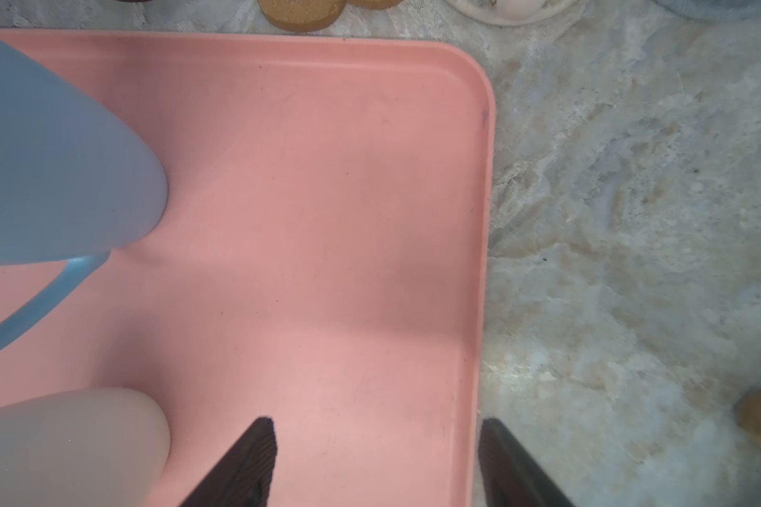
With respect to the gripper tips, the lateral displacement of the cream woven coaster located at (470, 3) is 1.9 inches right.
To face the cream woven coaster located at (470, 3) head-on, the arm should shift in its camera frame up.
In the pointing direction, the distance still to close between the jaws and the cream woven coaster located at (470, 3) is 6.2 inches.
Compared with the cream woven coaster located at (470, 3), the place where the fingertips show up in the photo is lower.
